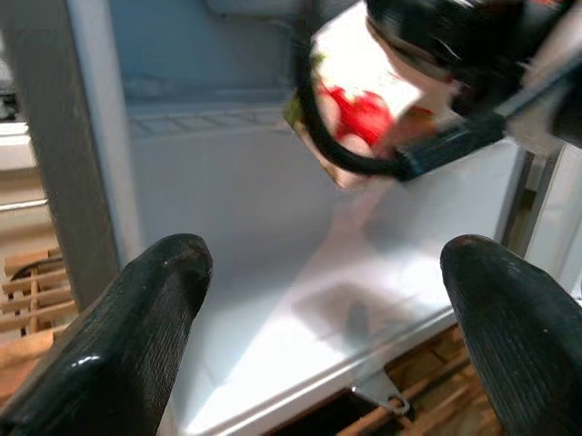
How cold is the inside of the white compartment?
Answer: Can't tell from a photo.
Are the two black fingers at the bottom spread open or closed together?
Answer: They're spread open.
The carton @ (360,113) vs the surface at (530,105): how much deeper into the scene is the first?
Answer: 1.6 inches
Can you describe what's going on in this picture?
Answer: Two black gripper fingers point toward an almost empty white, fridge-like compartment, while another dark robotic-looking device near the top is by a white item with red and green printing.
